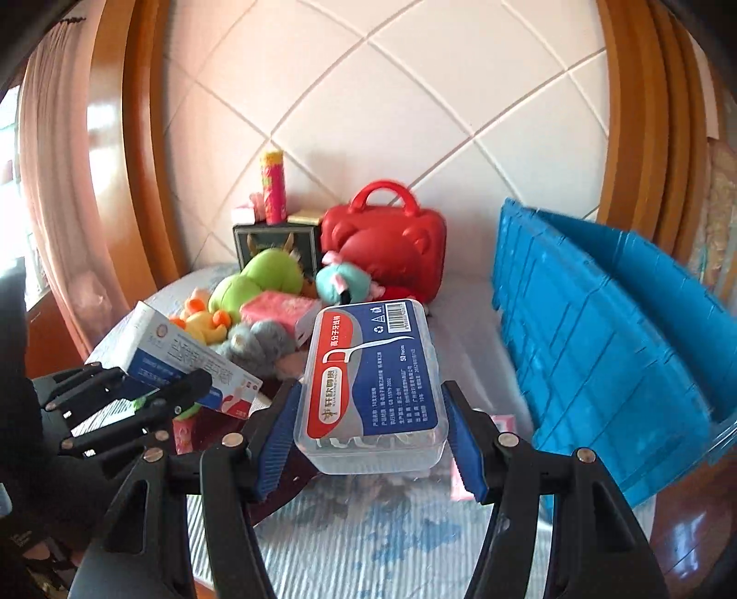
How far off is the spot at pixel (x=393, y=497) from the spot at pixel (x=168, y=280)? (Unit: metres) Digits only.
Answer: 1.094
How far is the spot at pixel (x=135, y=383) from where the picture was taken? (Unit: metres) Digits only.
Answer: 0.106
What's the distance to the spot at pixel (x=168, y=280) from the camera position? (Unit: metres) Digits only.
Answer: 0.936
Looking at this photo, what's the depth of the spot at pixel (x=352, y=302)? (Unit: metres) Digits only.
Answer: 0.509
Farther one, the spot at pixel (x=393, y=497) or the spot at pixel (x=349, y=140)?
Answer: spot at pixel (x=349, y=140)
